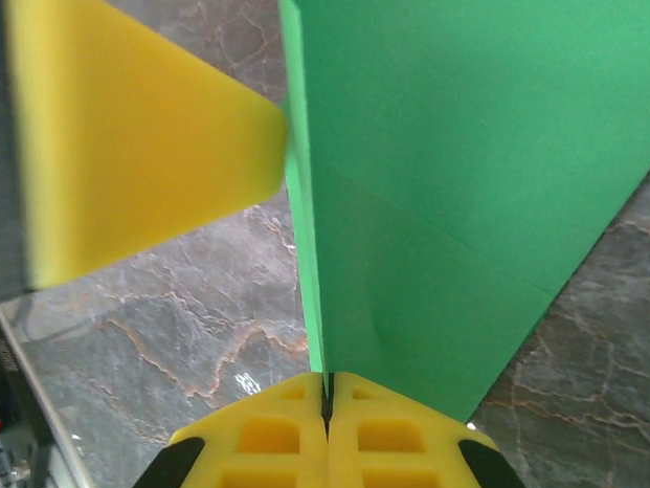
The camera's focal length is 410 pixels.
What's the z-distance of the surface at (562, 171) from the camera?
approx. 78 millimetres
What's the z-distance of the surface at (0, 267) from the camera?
approx. 47 millimetres
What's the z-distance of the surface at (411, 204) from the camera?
approx. 98 millimetres
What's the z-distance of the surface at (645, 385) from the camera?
approx. 74 millimetres
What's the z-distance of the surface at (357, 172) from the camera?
approx. 107 millimetres
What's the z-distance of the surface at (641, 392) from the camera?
approx. 74 millimetres
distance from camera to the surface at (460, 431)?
approx. 65 millimetres
